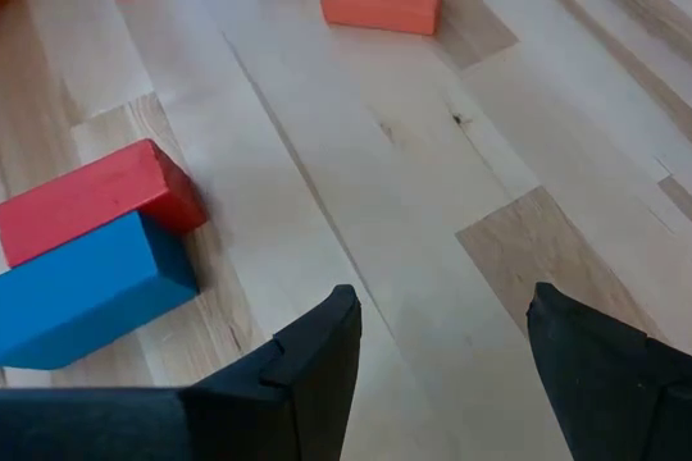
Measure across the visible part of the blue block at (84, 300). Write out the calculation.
Physical size ≈ 3.9 cm
Opposite edges: (59, 247), (105, 343)
Size in the image = √((105 − 59)² + (343 − 247)²) = 106 px
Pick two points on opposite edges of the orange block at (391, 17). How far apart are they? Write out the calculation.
Physical size ≈ 6.0 cm
Opposite edges: (324, 17), (437, 17)
Size in the image = 437 − 324 = 113 px
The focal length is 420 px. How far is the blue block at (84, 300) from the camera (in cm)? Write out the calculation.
Depth = focal length × physical size / size in the image = 420 × 3.9 / 106 = 15.5 cm
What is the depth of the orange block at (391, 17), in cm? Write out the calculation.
Depth = focal length × physical size / size in the image = 420 × 6.0 / 113 = 22.3 cm
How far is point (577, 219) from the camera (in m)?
0.18
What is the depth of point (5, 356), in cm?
13.4
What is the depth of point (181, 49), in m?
0.22
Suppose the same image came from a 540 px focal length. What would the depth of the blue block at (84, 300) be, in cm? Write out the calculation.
Depth = focal length × physical size / size in the image = 540 × 3.9 / 106 = 19.9 cm
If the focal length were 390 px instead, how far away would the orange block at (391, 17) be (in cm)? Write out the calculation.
Depth = focal length × physical size / size in the image = 390 × 6.0 / 113 = 20.7 cm
